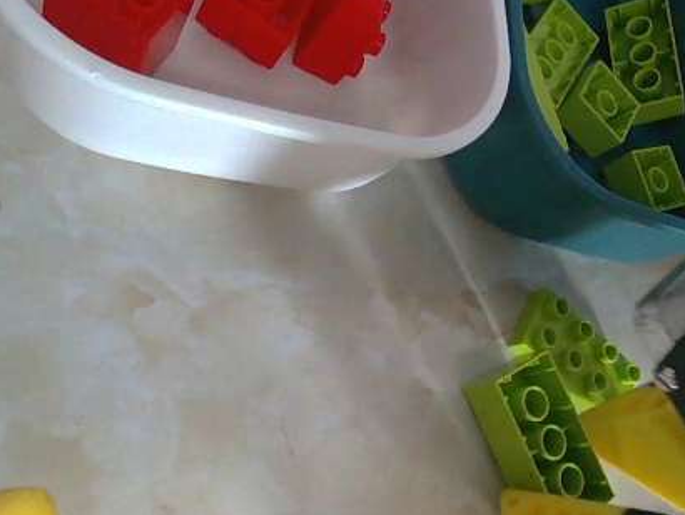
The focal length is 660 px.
* **viewer distance to the white tub @ x=194, y=132:** 18.4 centimeters
* **pixel x=294, y=470 depth:** 21.4 centimeters
* **spatial distance pixel x=112, y=263 to the white tub @ x=194, y=132:** 5.3 centimeters
* **pixel x=343, y=137 depth estimate:** 18.1 centimeters
